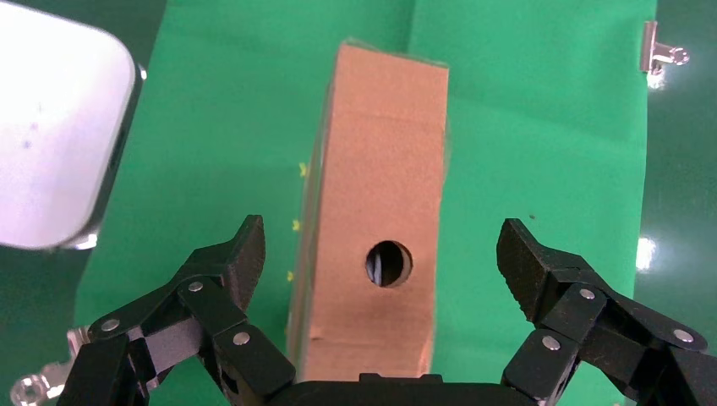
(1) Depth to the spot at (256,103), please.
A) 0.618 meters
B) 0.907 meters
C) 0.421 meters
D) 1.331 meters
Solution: C
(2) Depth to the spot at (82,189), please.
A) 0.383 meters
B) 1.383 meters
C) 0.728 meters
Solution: A
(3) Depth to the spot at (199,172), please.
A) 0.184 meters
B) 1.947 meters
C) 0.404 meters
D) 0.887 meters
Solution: C
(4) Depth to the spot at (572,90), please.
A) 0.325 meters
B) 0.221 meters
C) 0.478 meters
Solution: C
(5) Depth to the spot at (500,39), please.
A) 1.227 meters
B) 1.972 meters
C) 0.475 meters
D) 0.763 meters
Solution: C
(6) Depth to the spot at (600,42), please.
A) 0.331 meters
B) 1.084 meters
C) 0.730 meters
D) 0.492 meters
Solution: D
